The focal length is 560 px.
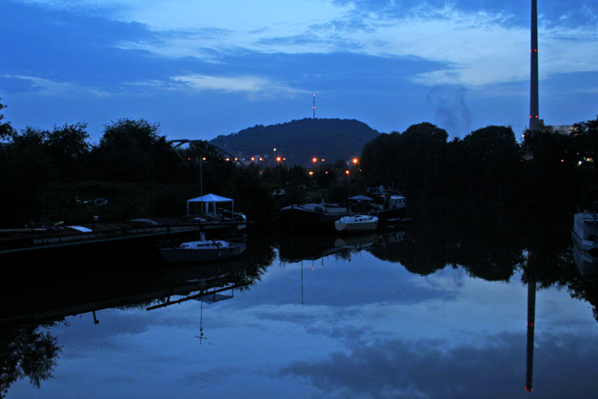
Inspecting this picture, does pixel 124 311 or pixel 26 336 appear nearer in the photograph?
pixel 26 336

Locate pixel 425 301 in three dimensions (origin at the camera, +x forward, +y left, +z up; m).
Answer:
(18.06, -4.05, -3.26)

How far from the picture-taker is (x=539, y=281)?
2147cm

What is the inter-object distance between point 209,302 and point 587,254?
17740 mm

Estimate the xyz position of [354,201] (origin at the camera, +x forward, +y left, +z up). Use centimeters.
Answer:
(4999, -491, -18)

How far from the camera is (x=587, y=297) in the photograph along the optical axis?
18552mm

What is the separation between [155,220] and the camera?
3076 centimetres

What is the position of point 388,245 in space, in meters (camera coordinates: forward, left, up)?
(33.00, -5.23, -2.69)

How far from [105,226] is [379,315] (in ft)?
52.8

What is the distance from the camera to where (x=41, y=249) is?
20.6m

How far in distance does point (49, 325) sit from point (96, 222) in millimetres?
15061

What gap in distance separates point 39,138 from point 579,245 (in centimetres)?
4157

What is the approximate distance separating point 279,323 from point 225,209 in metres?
23.4

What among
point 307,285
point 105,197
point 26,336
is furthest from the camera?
point 105,197

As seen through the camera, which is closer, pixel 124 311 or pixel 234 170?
pixel 124 311

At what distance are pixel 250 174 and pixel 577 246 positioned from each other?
23.1m

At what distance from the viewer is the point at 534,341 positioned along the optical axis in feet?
45.0

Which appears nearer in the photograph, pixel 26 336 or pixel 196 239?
pixel 26 336

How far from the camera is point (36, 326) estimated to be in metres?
15.1

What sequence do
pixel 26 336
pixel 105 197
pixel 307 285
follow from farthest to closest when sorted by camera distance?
1. pixel 105 197
2. pixel 307 285
3. pixel 26 336

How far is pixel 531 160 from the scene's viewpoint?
7064cm

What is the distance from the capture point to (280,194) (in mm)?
48950

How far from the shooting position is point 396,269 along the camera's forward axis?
24.5 meters
